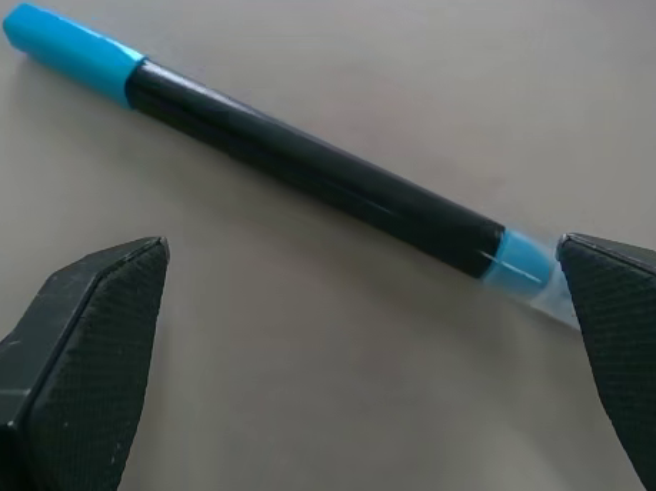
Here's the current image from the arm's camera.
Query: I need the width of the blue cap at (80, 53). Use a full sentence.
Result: The span of the blue cap at (80, 53) from edge to edge is 1.1 cm.
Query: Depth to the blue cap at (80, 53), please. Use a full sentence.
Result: The depth of the blue cap at (80, 53) is 12.0 cm.
